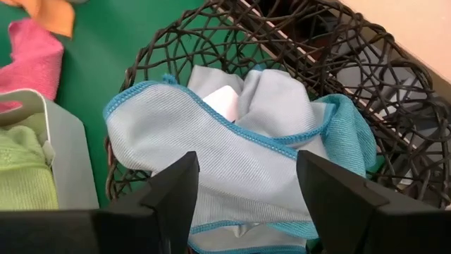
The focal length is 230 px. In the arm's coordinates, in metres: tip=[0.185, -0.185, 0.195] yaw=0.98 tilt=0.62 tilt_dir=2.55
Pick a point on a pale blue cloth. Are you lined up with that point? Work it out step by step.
Pale blue cloth: pixel (232, 147)
Going straight down, the gripper lands at: (239, 173)
Offset right in the picture ≈ -0.005 m
Offset up in the picture ≈ 0.018 m
Picture right, in the arm's axes = (cos(yaw), sin(yaw)) = (cos(0.98), sin(0.98)) = (0.557, 0.830)
Picture up, in the arm's axes = (-sin(yaw), cos(yaw)) = (-0.830, 0.557)
Move = offset right × picture right + offset up × picture up = -0.005 × (0.557, 0.830) + 0.018 × (-0.830, 0.557) = (-0.018, 0.006) m
Target = tip + move = (0.185, -0.185) + (-0.018, 0.006) = (0.167, -0.179) m
Distance to move = √((-0.018)² + 0.006²) = 0.019 m
Lined up (within 0.02 m)? 0.019 < 0.02, so yes
